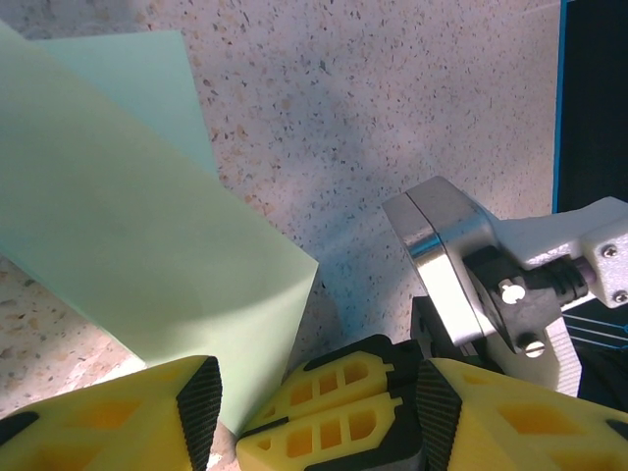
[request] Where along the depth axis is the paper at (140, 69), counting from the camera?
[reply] Around 10.7 centimeters.
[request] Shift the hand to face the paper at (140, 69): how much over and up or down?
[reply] You'd go 5.1 centimeters left and 6.6 centimeters up.
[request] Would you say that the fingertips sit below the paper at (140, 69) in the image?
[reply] Yes.
